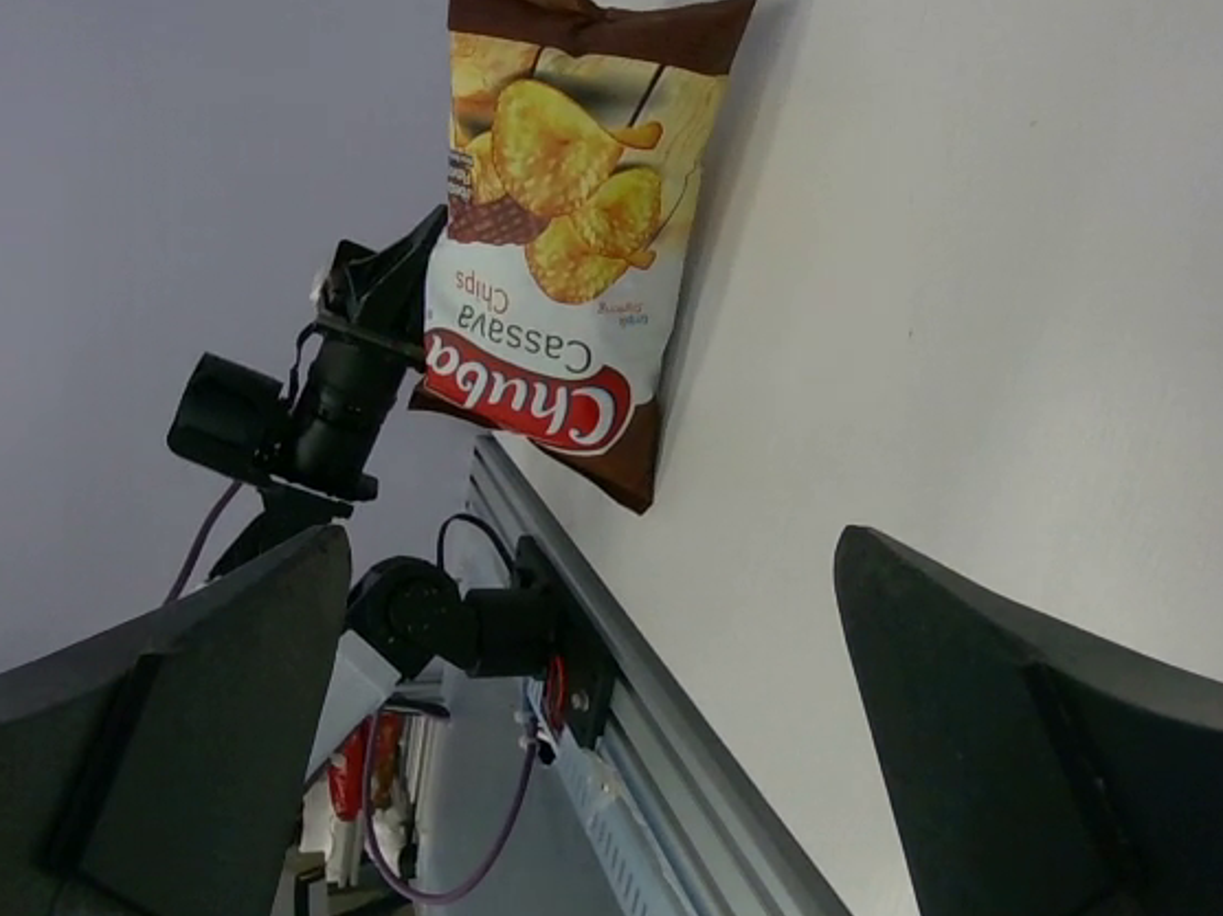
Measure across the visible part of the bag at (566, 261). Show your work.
True span: about 23.4 cm
Edges: (543, 449), (599, 7)
Span in pixels = sqrt((599 - 543)^2 + (449 - 7)^2) = 446 px
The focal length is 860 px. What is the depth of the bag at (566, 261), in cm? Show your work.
Depth = focal length * true span / span in pixels = 860 * 23.4 / 446 = 45.1 cm
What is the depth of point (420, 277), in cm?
52.0
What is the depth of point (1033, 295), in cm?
27.0
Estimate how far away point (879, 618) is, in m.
0.13
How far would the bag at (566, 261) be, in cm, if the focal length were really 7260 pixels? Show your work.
Depth = focal length * true span / span in pixels = 7260 * 23.4 / 446 = 380.9 cm
